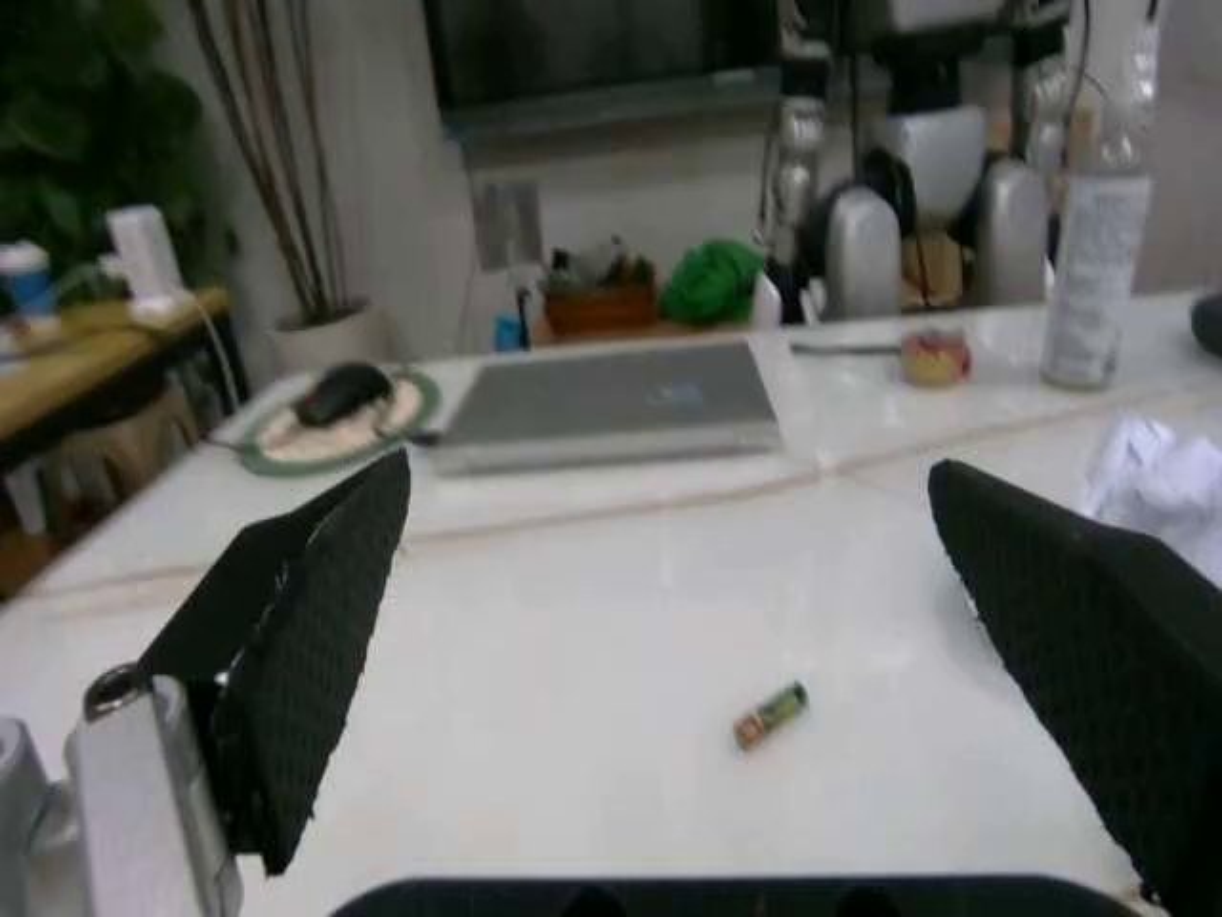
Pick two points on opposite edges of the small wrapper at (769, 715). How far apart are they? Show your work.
Physical span ≈ 4.6 cm
Edge pixels: (735, 742), (804, 688)
Apparent span = √((804 − 735)² + (742 − 688)²) = 88 px
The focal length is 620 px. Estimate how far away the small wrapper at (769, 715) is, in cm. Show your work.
Depth = focal length × physical span / apparent span = 620 × 4.6 / 88 = 32.4 cm
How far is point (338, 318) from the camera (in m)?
2.300
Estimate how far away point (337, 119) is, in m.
2.267
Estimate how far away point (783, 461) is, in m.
0.513
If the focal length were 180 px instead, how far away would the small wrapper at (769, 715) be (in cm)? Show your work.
Depth = focal length × physical span / apparent span = 180 × 4.6 / 88 = 9.4 cm
